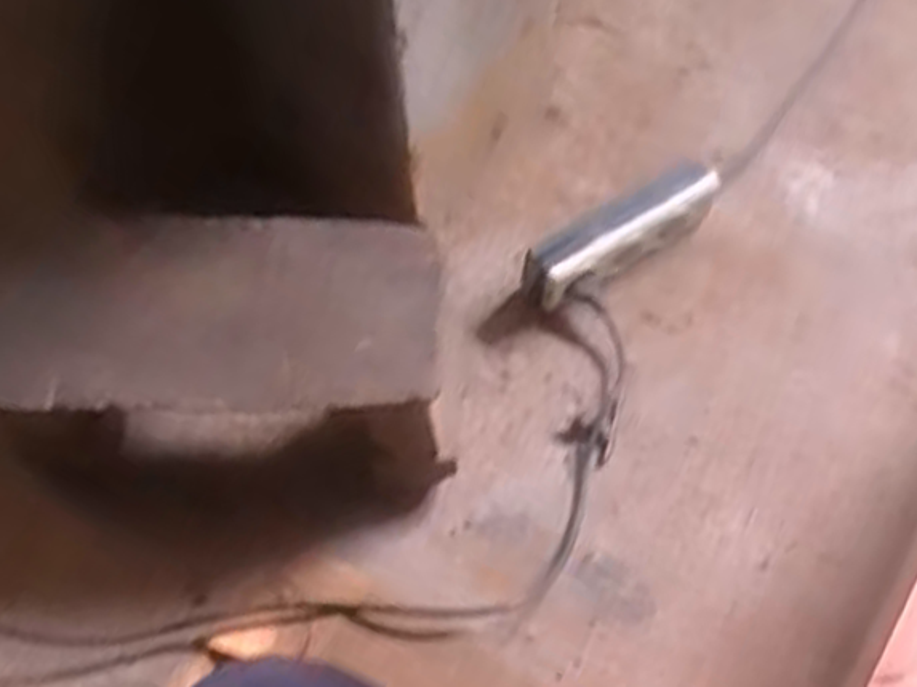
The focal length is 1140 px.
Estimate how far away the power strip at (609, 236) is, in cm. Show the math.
Opposite edges: (521, 287), (719, 178)
True span ≈ 19.6 cm
Span in pixels = √((719 − 521)² + (287 − 178)²) = 226 px
Distance from the camera = focal length × true span ÷ span in pixels = 1140 × 19.6 ÷ 226 = 98.9 cm
